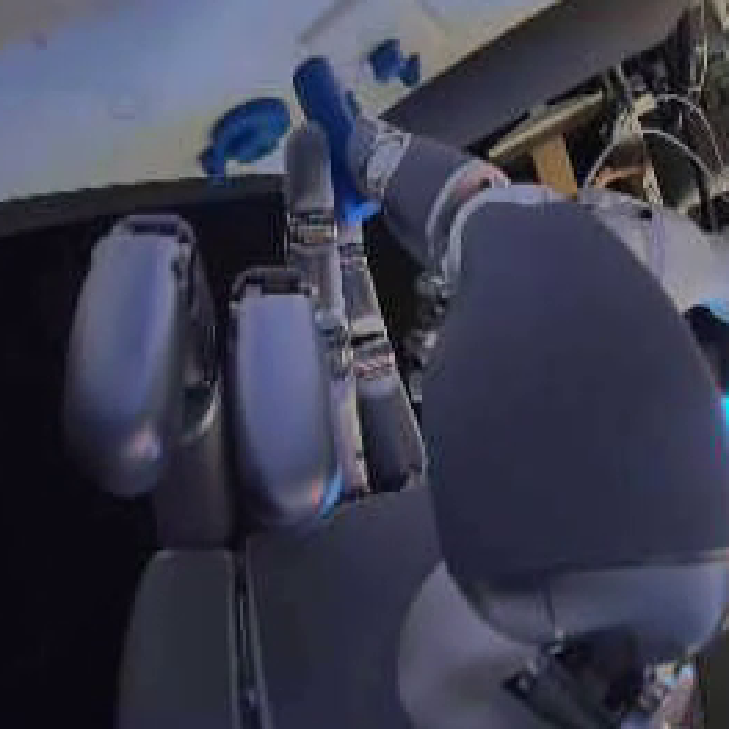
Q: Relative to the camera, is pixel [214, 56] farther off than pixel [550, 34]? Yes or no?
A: No.
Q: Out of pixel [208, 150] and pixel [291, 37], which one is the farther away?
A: Pixel [208, 150], it's more distant.
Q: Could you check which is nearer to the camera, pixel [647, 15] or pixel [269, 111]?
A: It looks like pixel [269, 111] is nearer.
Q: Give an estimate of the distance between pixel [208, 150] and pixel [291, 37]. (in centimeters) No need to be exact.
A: Close to 11 centimetres.
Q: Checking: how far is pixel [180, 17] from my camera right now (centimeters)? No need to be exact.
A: 13 centimetres.
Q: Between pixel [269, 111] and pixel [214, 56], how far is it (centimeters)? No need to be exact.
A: Straight line: 7 centimetres.
